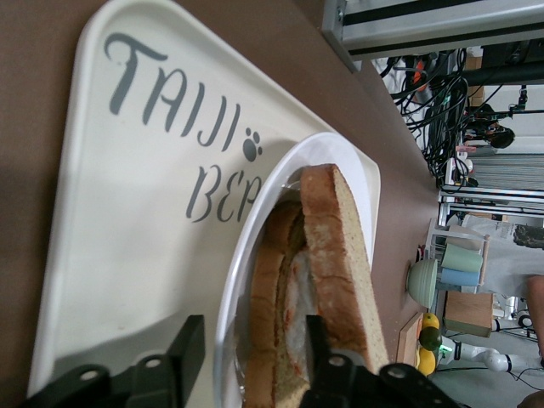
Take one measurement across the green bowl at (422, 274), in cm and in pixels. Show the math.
Physical size ≈ 10.4 cm
Edge pixels: (418, 302), (423, 259)
Size in pixels = √((423 − 418)² + (302 − 259)²) = 43 px
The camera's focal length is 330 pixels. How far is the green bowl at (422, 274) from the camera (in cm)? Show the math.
Depth = focal length × physical size / size in pixels = 330 × 10.4 / 43 = 79.8 cm
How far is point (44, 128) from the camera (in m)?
0.104
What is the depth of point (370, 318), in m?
0.170
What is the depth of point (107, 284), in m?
0.127
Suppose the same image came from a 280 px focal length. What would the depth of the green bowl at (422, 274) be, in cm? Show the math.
Depth = focal length × physical size / size in pixels = 280 × 10.4 / 43 = 67.7 cm
